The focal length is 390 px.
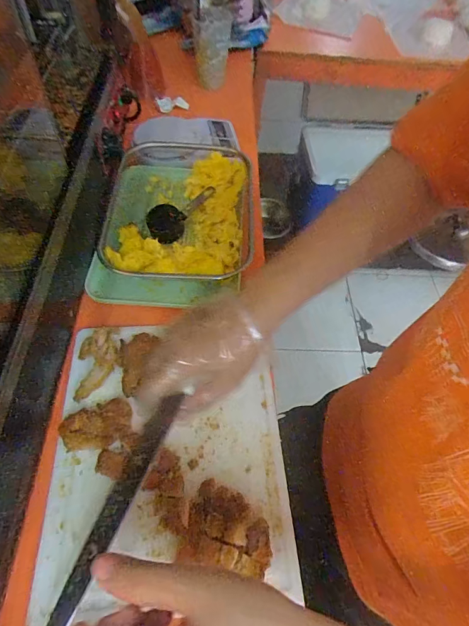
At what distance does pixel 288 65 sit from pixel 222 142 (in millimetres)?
499

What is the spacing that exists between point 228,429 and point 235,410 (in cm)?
2.4

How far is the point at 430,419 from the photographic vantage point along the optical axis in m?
0.297

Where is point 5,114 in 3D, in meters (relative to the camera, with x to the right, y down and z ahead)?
(-0.306, -0.265, 0.520)

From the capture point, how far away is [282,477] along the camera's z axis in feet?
1.393

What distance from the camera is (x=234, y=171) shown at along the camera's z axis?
64.9cm

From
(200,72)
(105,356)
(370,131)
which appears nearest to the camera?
(105,356)

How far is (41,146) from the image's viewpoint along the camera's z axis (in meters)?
0.573

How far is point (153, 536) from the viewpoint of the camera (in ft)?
1.240

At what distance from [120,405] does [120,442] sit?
42mm

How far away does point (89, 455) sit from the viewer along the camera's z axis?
41.9 centimetres

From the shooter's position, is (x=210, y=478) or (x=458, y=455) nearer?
(x=458, y=455)

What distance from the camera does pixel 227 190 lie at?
0.642 metres

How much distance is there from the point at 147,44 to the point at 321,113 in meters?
0.790

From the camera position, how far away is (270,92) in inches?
46.17

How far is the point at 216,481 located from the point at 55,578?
0.546 feet

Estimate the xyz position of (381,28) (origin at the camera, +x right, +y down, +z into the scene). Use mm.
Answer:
(480, -933, 1278)

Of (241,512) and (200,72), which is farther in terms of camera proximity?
(200,72)

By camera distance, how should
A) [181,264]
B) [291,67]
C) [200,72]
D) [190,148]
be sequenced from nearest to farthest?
1. [181,264]
2. [190,148]
3. [200,72]
4. [291,67]

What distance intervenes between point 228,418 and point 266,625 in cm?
25.6

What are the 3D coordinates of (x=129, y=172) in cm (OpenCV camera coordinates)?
(-18.7, -25.0, 69.5)

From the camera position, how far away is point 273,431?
1.494ft

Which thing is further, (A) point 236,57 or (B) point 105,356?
(A) point 236,57
